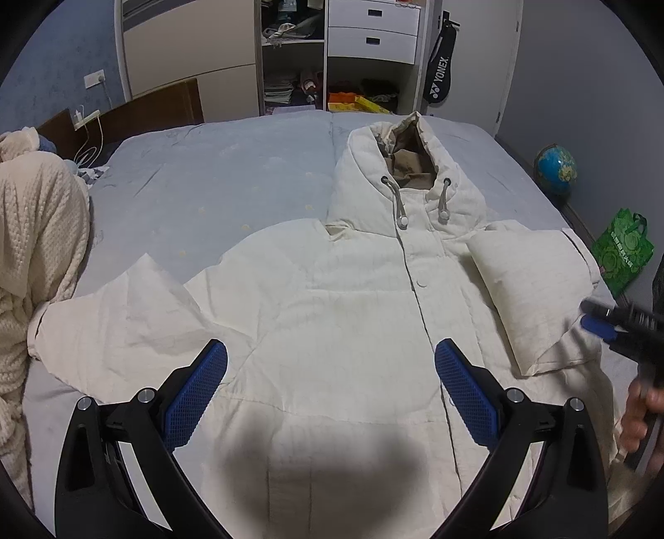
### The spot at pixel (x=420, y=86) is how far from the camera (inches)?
44.0 in

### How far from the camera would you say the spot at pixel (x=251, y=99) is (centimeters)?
119.2 cm

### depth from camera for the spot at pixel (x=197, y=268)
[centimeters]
35.5 cm

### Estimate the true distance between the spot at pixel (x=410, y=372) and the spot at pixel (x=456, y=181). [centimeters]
28.9 cm

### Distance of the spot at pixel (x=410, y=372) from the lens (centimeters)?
23.9 cm

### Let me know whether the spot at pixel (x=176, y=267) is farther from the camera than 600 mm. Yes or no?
no

